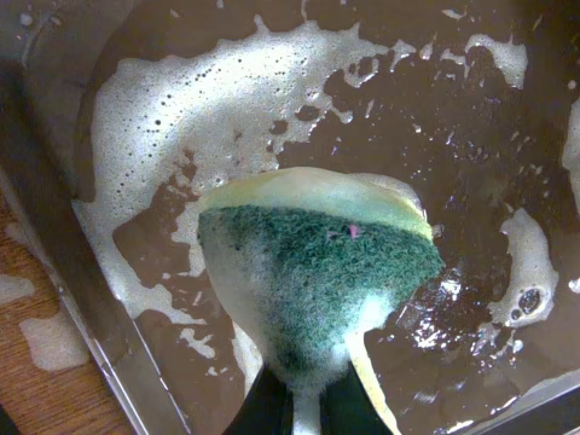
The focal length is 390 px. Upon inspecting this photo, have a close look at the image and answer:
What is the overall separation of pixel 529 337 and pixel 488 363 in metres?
0.03

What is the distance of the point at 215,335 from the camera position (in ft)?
0.59

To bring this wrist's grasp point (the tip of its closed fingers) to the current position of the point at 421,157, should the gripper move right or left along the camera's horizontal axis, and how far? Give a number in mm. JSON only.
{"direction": "right", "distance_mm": 55}

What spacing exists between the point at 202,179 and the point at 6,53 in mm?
74

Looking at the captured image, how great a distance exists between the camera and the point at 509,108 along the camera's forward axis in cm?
17.7

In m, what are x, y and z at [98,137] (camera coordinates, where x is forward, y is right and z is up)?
(0.147, -0.070, 0.029)

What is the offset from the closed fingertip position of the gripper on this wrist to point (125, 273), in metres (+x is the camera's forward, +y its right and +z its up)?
(0.067, -0.071, 0.011)

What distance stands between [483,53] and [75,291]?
0.19 metres

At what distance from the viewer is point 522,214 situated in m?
0.20

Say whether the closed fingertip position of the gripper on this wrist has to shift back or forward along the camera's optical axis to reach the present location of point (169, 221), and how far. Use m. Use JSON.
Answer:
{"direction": "forward", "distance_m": 0.065}

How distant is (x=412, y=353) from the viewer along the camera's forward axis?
0.675ft

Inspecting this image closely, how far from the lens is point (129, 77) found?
0.470ft

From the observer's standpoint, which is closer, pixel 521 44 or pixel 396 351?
pixel 521 44

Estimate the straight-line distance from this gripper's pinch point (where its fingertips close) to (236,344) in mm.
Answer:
95

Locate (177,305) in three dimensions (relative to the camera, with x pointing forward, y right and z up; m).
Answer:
(0.171, -0.048, -0.038)

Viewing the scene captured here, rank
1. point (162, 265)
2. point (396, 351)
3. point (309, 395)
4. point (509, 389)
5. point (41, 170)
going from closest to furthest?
point (309, 395) → point (41, 170) → point (162, 265) → point (396, 351) → point (509, 389)

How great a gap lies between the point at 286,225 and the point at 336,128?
0.10m

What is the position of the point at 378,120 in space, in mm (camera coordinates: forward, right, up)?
(166, 38, 41)

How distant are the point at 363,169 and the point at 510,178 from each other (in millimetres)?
79

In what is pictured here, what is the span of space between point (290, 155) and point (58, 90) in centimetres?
8.6

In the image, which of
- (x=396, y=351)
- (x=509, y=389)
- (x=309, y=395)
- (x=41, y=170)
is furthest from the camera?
(x=509, y=389)

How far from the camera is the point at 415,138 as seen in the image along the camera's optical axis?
6.75 inches

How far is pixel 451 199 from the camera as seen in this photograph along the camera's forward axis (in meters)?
0.18

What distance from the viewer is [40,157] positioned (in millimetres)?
143

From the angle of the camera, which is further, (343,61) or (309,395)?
(343,61)

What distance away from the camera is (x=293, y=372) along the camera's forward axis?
71 millimetres

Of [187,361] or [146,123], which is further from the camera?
[187,361]
